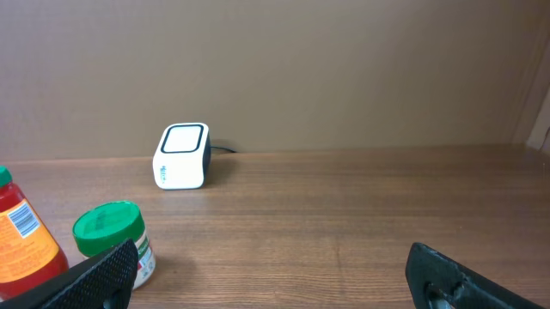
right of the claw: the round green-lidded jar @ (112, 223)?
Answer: Nope.
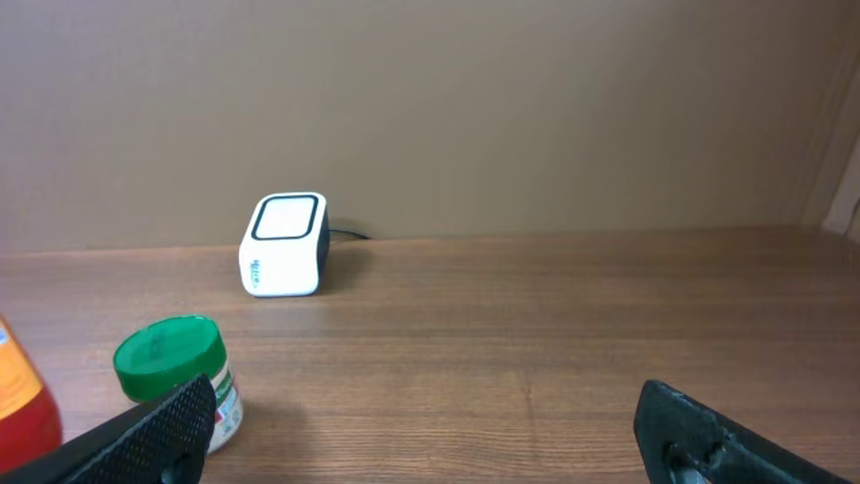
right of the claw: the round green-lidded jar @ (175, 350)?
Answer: Nope.
